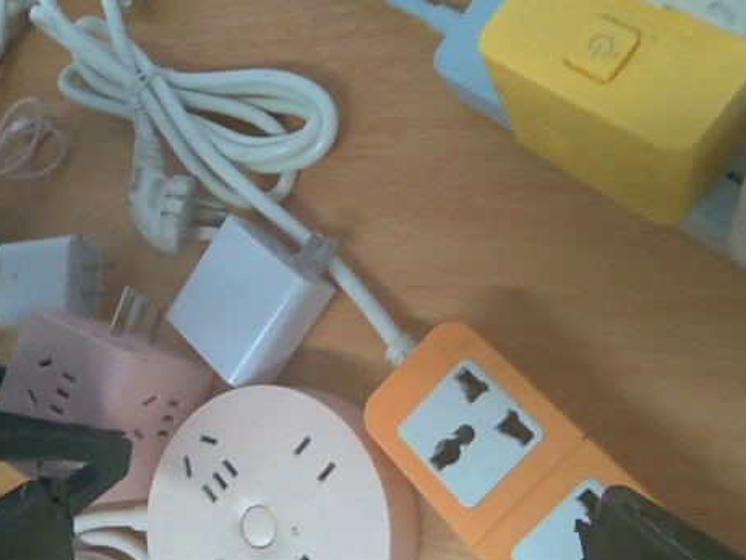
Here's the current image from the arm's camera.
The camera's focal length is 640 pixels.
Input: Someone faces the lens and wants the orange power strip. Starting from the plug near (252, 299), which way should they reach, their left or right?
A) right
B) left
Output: B
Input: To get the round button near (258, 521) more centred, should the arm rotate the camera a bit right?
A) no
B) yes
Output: A
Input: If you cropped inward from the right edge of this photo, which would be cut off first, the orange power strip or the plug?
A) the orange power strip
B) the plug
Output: A
